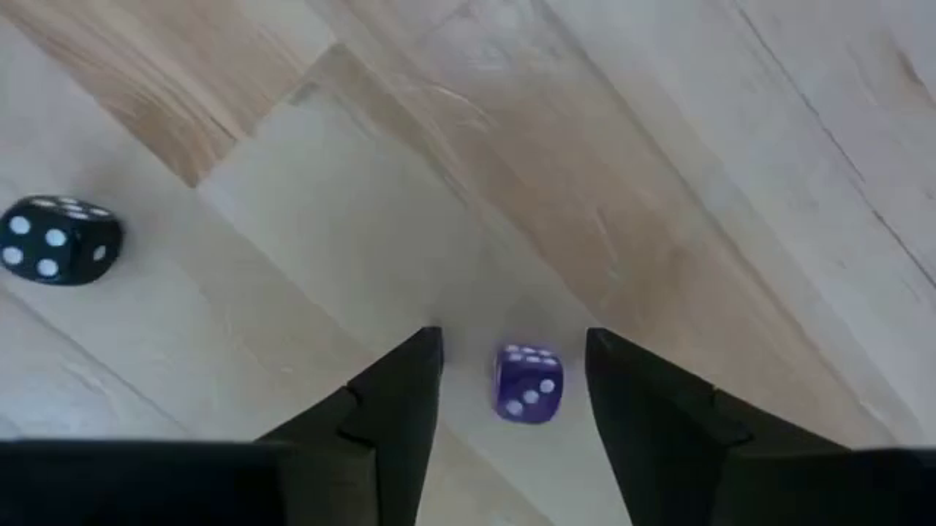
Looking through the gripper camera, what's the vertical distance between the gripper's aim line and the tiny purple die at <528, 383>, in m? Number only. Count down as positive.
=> 0.005
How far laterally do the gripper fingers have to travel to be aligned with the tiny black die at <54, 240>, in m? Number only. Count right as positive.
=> -0.086
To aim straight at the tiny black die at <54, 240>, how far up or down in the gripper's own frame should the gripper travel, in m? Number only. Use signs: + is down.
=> -0.030
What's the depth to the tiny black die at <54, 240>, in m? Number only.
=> 0.086
